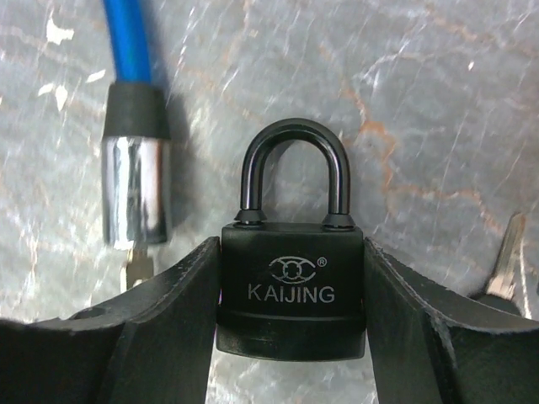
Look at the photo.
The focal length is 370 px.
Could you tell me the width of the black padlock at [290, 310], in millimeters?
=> 51 millimeters
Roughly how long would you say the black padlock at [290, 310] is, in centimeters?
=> 8.9 centimeters
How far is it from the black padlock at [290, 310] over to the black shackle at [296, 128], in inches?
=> 2.7 inches
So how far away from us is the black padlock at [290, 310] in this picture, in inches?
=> 5.0 inches
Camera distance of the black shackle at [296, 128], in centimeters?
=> 14.0 centimeters
